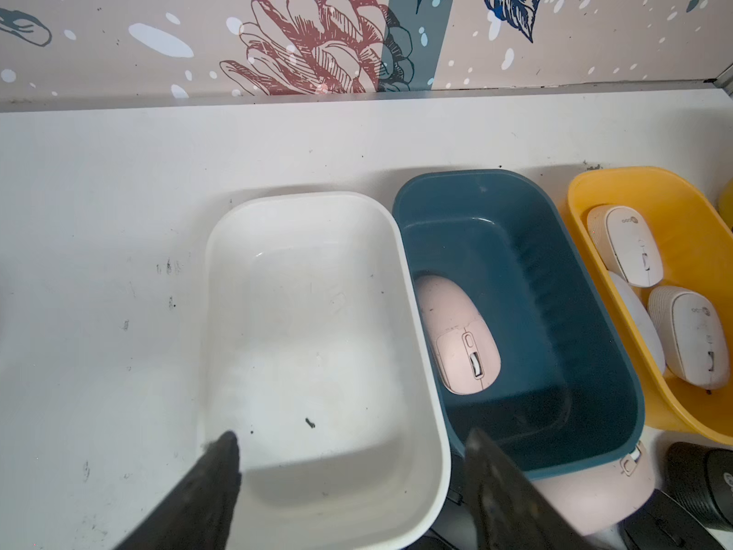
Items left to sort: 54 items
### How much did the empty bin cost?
I can't tell the empty bin's price from the photo.

### From the camera, how far is the white bin @ [303, 310]? Give it in cm. No need to be exact. Tell me briefly.
The camera is 30 centimeters from the white bin @ [303, 310].

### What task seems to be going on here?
It looks like computer mice are being sorted into bins.

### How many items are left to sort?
There are 54 items left to sort.

### How far away does the point at [288, 517] sit from the point where this was shot? Give it in cm. No need to be exact. Tell me briefly.
24 centimeters or so.

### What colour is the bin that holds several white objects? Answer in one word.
Yellow

### What is the true 3D distance from the point at [698, 71] to the white bin @ [303, 310]? Give it in cm. No need to be exact. Tell me briefly.
80 centimeters

